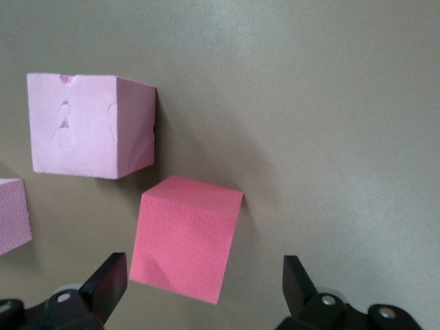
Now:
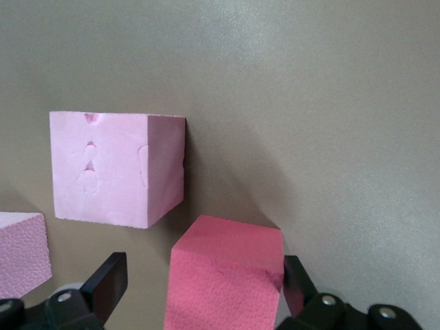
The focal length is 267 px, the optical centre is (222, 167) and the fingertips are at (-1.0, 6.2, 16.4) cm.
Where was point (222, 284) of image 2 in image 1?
[184, 226]
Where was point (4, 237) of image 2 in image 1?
out of view
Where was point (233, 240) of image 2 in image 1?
[196, 193]
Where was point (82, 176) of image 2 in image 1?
[58, 133]
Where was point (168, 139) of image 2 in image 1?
[138, 103]
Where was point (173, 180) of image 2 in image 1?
[143, 142]
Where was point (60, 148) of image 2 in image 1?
[38, 107]
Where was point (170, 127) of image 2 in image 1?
[139, 92]
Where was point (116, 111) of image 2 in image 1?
[89, 74]
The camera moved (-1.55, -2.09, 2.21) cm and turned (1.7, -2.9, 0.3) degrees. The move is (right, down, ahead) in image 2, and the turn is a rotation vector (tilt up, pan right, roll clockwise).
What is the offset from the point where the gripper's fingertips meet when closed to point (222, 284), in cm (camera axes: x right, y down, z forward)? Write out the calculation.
Match in image 1: (184, 226)
Lens distortion: small
Corrected for the turn = (184, 226) rotated by (-1.7, 2.9, -0.3) degrees = (198, 234)
Shift in y = 234 − 284 = -50 px
Pixels from centre = 234 − 167 = 67 px
Depth = (focal length × move down − pixels from centre × move ahead) / shift = (267 × (-2.09) − 67 × 2.21) / (-50) = (-558.03 − 148.07) / (-50) = -706.1 / (-50) = 14.1 cm
Right of the camera = (x − centre x) × depth / focal length = (222 − 222) × 14.1 / 267 = 0.0 cm
Down from the camera = (y − centre y) × depth / focal length = (284 − 167) × 14.1 / 267 = 6.2 cm
From the fingertips = (right, down, depth) − fingertips = (0.0, 6.2, 14.1) − (-1.0, 6.2, 16.4) = (1.0, 0.0, -2.3) cm
Between the fingers? yes
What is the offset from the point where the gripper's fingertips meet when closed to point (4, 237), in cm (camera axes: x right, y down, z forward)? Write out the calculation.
Match in image 1: out of view, so can't triangulate
Depth by eye ≈ 19.5 cm
Right of the camera ≈ -16.1 cm
Down from the camera ≈ 5.1 cm
From the fingertips = (right, down, depth) − fingertips = (-16.1, 5.1, 19.5) − (-1.0, 6.2, 16.4) = (-15.1, -1.1, 3.1) cm
Between the fingers? no
